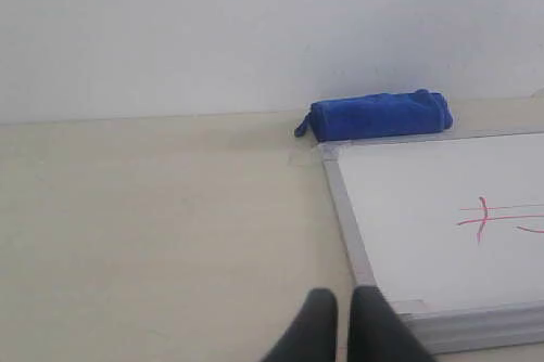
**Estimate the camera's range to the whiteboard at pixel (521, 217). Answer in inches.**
18.6 inches

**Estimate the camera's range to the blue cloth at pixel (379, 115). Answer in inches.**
23.3 inches

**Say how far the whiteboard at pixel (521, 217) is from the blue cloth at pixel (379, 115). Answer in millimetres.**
201 millimetres

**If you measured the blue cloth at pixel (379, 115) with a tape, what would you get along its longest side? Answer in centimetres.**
17.2 centimetres

